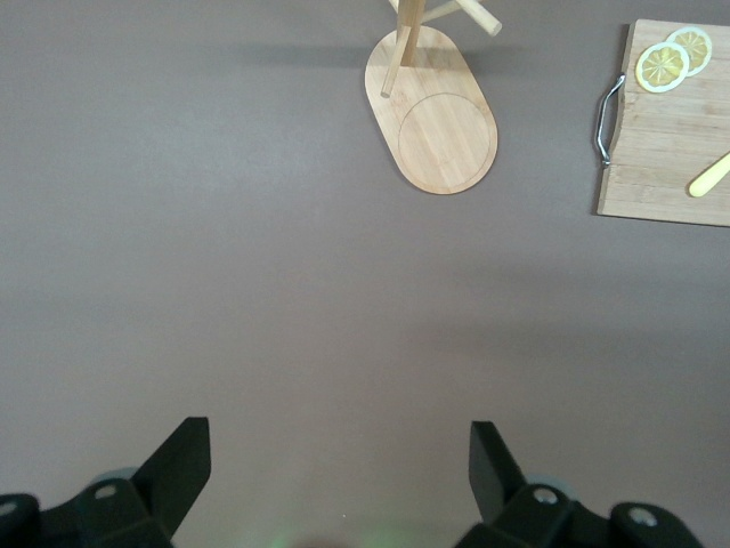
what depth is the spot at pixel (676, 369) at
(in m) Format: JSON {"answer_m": 0.625}
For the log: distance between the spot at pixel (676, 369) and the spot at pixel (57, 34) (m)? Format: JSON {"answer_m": 0.961}
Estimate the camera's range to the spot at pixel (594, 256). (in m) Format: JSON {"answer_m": 0.602}
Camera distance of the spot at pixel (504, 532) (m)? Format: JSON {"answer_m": 0.089}
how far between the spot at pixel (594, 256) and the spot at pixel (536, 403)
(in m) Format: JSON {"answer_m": 0.225}
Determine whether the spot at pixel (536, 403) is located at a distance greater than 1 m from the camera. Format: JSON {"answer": false}
